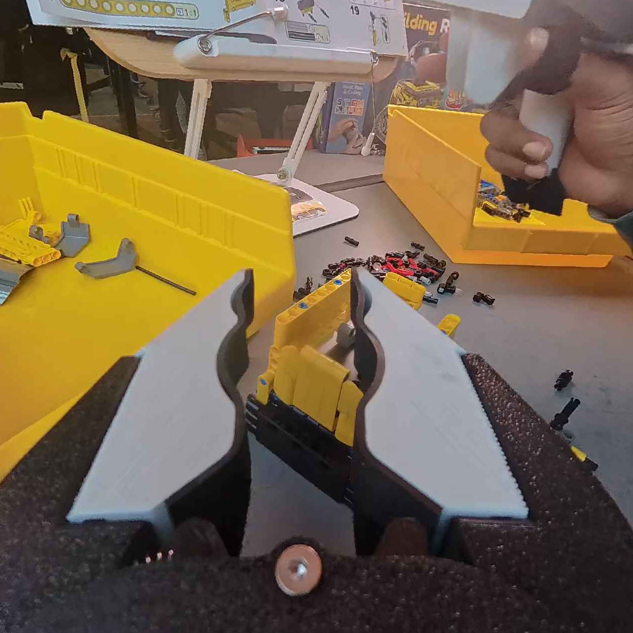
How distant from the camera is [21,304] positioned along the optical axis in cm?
28.3

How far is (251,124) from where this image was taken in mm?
2410

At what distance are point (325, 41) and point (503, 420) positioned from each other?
16.04 inches

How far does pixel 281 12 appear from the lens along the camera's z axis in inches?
13.15

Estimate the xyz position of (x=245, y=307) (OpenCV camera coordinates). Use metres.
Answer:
(-0.021, -0.003, 0.119)

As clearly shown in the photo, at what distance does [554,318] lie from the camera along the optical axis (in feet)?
1.194

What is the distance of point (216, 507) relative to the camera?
6.9cm

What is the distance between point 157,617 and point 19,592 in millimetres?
21

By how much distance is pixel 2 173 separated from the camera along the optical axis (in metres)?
0.344

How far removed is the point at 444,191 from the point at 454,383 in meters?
0.379

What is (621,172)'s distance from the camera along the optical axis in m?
0.265

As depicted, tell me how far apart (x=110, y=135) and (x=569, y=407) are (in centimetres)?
36.6

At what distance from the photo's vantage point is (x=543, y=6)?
0.205 meters

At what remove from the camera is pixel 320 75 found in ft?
1.279

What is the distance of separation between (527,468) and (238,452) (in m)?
0.050

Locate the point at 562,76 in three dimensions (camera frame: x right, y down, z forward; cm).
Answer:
(13.9, -13.6, 22.9)

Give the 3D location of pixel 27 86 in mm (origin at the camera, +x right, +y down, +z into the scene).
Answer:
(-1334, -1061, 1836)
